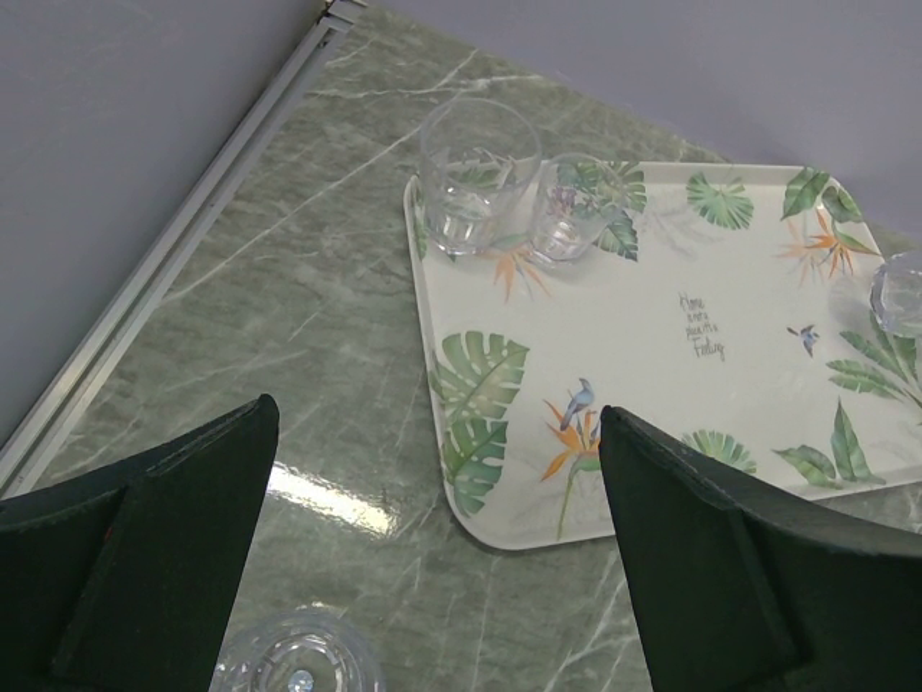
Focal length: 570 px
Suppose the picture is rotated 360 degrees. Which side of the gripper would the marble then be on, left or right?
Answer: left
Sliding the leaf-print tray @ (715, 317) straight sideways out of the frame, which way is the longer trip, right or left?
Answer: left
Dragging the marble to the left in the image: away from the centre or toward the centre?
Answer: away from the centre
